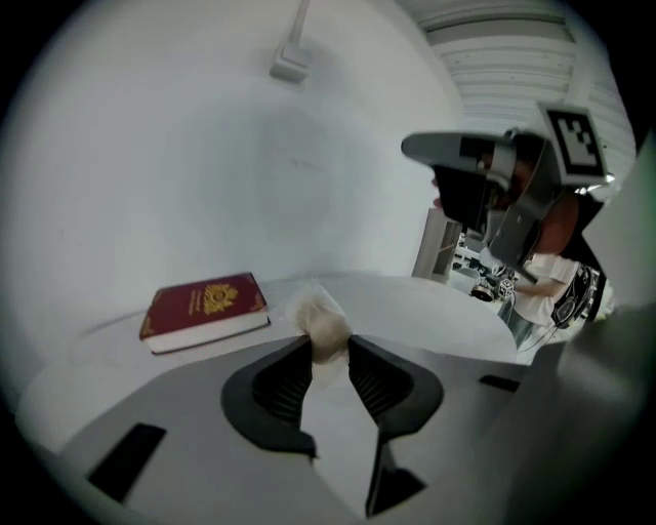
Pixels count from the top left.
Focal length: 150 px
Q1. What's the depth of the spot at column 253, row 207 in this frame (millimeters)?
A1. Depth: 317 mm.

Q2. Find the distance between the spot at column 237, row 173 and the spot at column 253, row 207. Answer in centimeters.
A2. Looks like 8 cm.

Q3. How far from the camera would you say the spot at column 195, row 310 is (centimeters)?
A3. The camera is 21 cm from the spot at column 195, row 310.

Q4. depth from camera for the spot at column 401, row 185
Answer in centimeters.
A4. The spot at column 401, row 185 sits about 62 cm away.

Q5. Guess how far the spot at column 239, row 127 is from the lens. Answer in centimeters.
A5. 23 cm, roughly.

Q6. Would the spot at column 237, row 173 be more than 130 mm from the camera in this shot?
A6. Yes.

